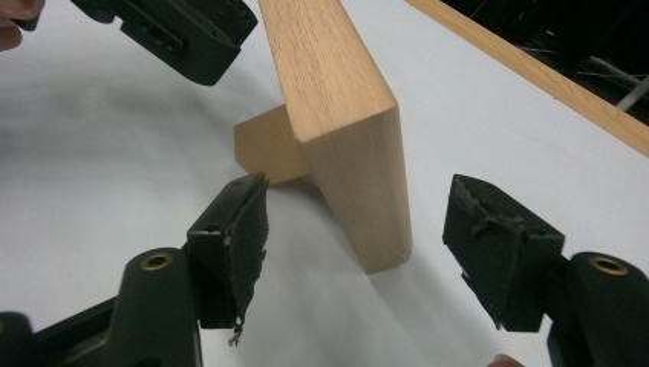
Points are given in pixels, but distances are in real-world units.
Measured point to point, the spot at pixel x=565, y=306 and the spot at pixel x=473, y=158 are 0.21 meters apart.
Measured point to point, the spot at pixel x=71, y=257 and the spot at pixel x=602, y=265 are 0.21 meters apart.
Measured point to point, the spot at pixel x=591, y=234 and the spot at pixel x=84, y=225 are 0.31 meters apart.
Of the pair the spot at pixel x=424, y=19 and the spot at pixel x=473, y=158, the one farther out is the spot at pixel x=424, y=19.
